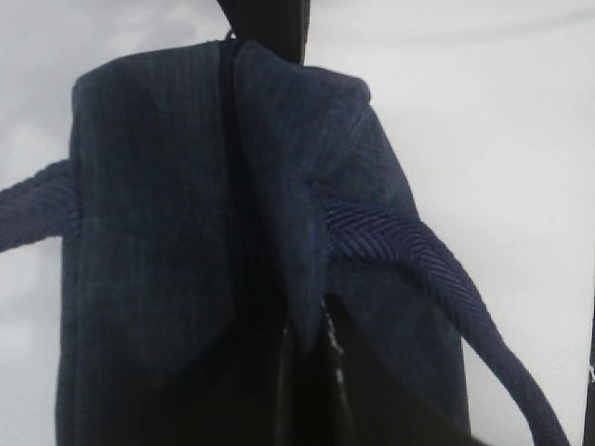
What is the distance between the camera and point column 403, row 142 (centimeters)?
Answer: 26.4 centimeters
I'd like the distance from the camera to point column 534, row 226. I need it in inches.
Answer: 9.3 inches
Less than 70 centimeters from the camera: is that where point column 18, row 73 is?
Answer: yes
